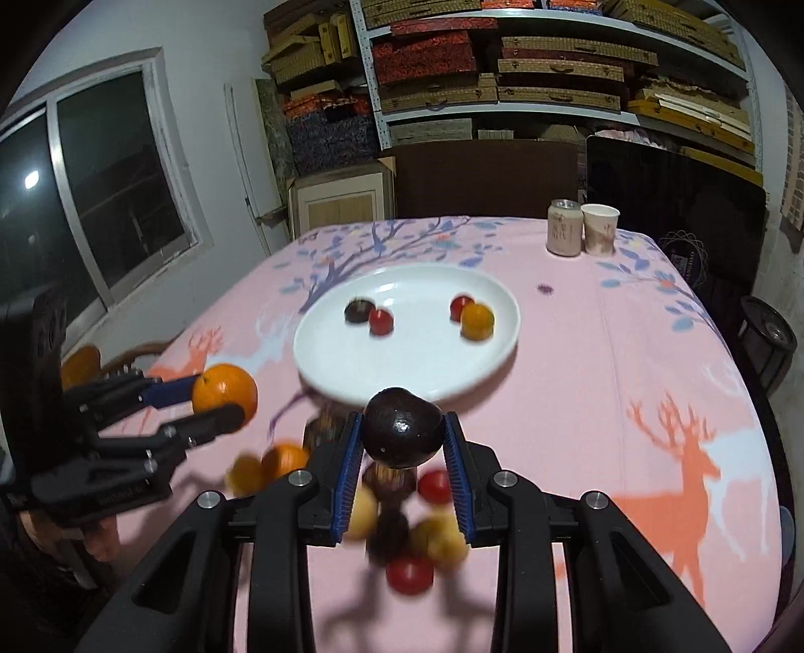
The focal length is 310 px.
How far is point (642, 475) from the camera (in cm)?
18.0
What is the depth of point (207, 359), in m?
0.394
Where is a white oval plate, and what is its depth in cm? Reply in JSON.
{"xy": [425, 356], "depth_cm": 33.1}
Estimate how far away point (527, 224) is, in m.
0.592
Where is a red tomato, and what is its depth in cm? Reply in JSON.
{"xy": [408, 576], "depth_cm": 15.2}
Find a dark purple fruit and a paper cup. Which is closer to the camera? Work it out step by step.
Dark purple fruit: at (400, 427), depth ≈ 10.5 cm
Paper cup: at (598, 216), depth ≈ 41.0 cm
Comparison: 10.5 < 41.0
Closer: dark purple fruit
